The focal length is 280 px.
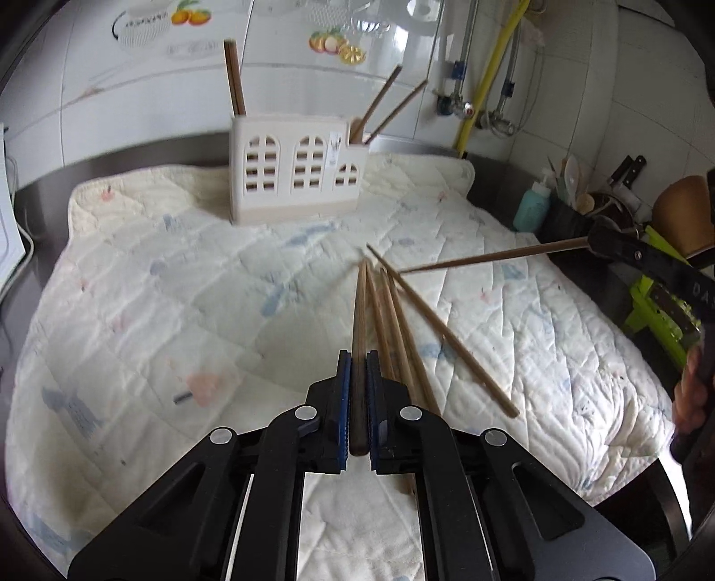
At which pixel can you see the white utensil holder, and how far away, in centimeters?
(294, 172), 31.9 centimeters

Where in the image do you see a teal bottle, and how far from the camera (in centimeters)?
(531, 206), 49.7 centimeters

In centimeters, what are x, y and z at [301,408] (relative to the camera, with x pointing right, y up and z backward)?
(-1.9, -3.8, -8.1)

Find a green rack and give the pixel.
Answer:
[654, 310]

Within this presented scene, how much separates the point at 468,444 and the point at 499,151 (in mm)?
720

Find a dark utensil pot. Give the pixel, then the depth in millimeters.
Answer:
[568,219], 433 millimeters

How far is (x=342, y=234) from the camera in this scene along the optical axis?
1.143 feet

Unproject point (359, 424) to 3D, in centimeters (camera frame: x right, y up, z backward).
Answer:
(0.0, -5.5, -10.2)

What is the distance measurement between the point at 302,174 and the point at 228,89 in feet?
0.653

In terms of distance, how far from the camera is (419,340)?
23.0 centimetres

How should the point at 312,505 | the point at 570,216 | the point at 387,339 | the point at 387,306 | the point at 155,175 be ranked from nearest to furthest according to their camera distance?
the point at 312,505, the point at 387,339, the point at 387,306, the point at 155,175, the point at 570,216

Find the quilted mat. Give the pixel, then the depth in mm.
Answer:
(156, 286), 217 mm

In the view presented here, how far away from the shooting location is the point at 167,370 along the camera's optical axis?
15.7 centimetres

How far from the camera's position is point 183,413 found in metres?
0.138

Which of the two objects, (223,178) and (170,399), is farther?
(223,178)

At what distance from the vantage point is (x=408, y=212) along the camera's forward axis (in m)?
0.451

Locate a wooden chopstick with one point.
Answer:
(358, 313)

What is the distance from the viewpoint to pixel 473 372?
209 millimetres

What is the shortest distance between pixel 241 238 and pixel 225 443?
28.4 cm

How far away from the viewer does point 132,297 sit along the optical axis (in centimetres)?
19.8

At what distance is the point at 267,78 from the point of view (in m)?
0.311

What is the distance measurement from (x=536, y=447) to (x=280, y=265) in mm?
290

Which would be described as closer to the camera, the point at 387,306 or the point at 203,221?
the point at 387,306
